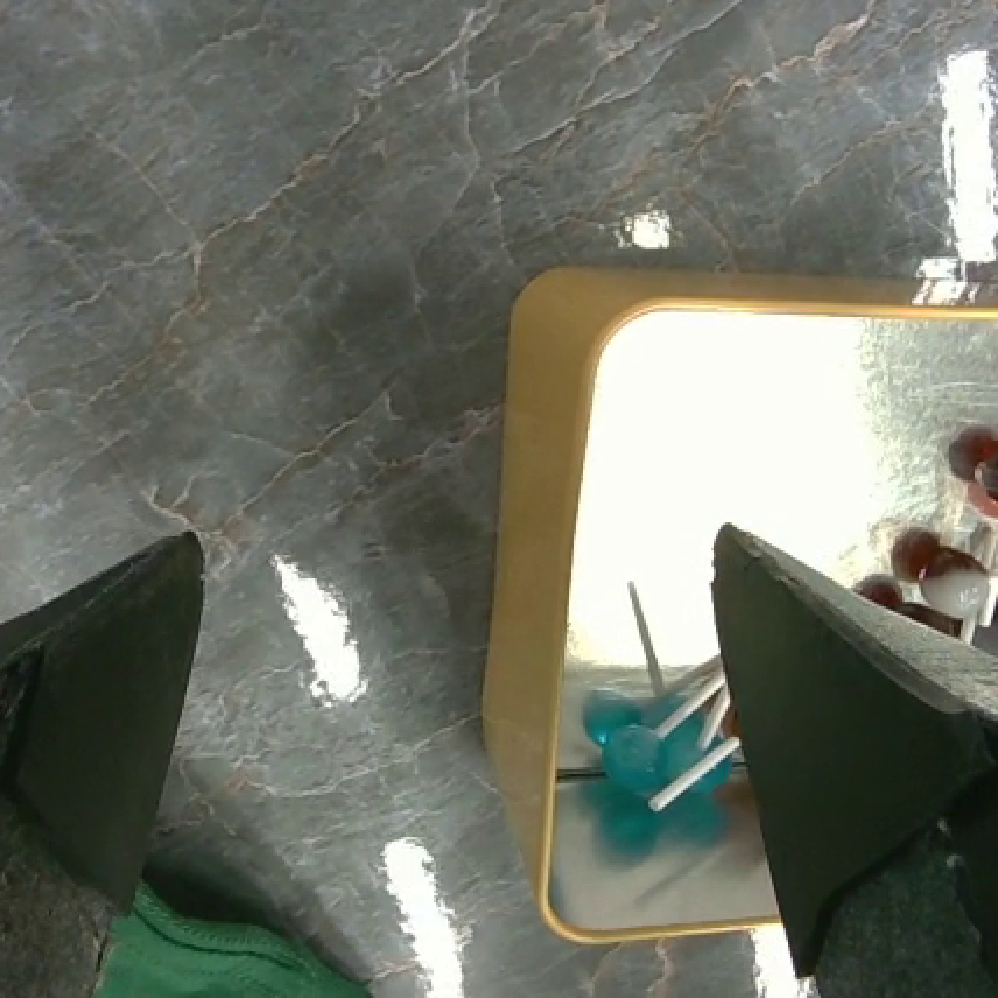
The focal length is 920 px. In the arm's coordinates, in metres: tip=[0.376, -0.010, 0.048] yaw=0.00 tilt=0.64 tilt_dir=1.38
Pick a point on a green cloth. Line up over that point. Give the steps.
Green cloth: pixel (164, 957)
Spot straight below the gripper: (431, 488)
Offset right in the image ≈ -0.055 m
Offset up in the image ≈ -0.080 m
Image right, in the arm's axes = (cos(yaw), sin(yaw)) = (cos(0.00), sin(0.00)) = (1.000, 0.000)
Image up, in the arm's axes = (-sin(yaw), cos(yaw)) = (0.000, 1.000)
Move = offset right × image right + offset up × image up = -0.055 × (1.000, 0.000) + (-0.080) × (0.000, 1.000) = (-0.055, -0.080) m
Target = tip + move = (0.376, -0.010) + (-0.055, -0.080) = (0.321, -0.090) m
Distance to move = √((-0.055)² + (-0.080)²) = 0.097 m
Lined up to begin with (within 0.02 m)? 0.097 ≥ 0.02, so no
